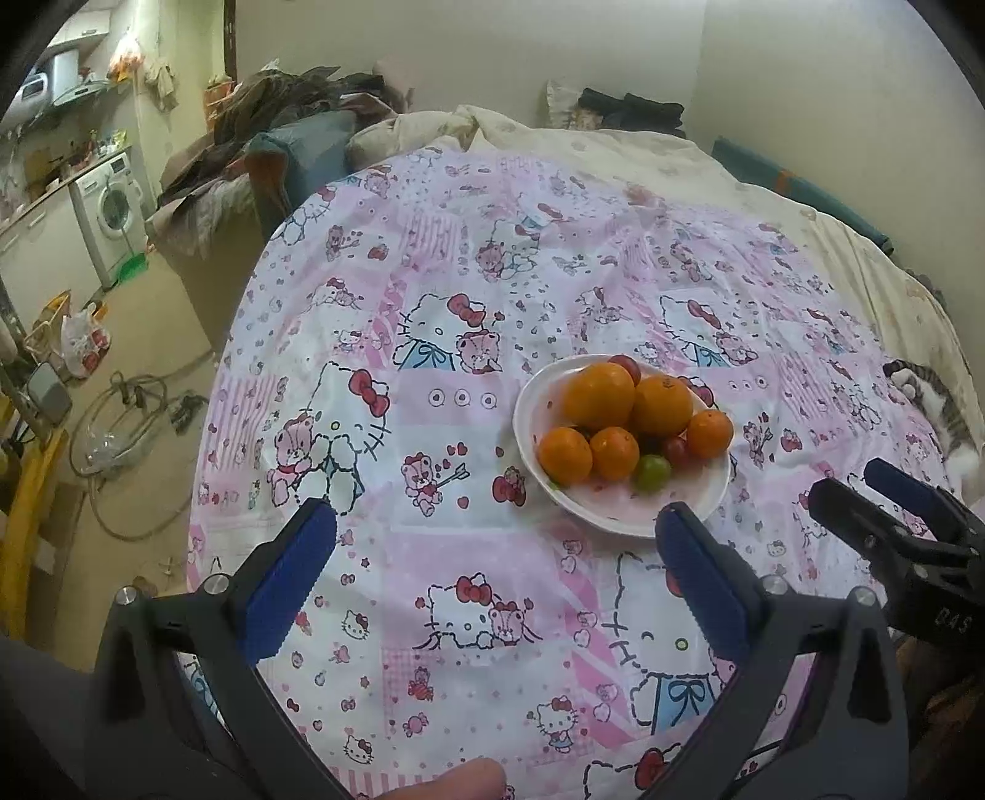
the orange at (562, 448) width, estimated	4.0 cm
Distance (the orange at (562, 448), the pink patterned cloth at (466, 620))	13.9 cm
